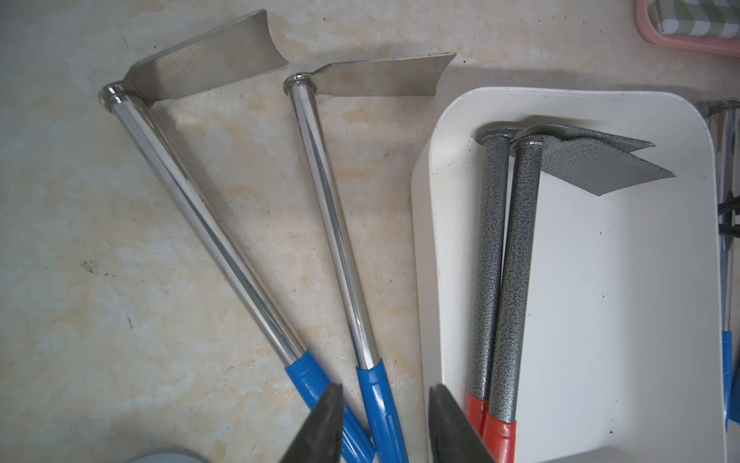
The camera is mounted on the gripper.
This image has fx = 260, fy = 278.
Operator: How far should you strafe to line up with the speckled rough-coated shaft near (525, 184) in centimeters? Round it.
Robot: right by 13 centimeters
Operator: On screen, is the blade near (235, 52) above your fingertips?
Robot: yes
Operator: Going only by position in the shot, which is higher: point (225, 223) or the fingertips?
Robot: point (225, 223)
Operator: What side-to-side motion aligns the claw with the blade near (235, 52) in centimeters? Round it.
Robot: left by 11 centimeters
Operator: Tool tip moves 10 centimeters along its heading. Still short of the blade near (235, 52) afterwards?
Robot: yes
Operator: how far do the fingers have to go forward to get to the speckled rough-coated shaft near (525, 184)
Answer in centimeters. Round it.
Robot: ~16 centimeters
